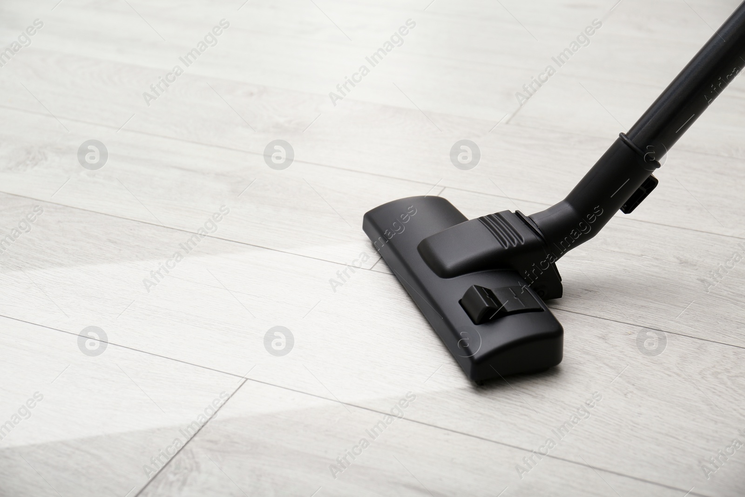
How far away does the black plastic housing seen at 447,294 sit from the point where this was shot (inches)?

38.7

How far back from the lens is the brush selector button (inches)?

37.1

Give the 3D distance separating pixel 139,419 and pixel 499,250. Give it in inches.

15.2

Where along the depth axis is pixel 139,419, counting from the camera (inches)?

35.8

i need the depth for pixel 499,250
Give it in inches.

39.0

